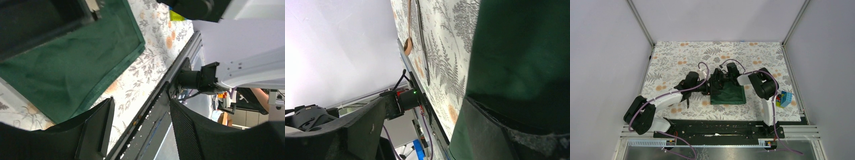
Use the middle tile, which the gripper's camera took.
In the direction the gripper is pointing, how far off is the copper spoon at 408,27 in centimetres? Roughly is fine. Around 24cm forward.
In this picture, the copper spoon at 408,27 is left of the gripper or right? It's left for the copper spoon at 408,27.
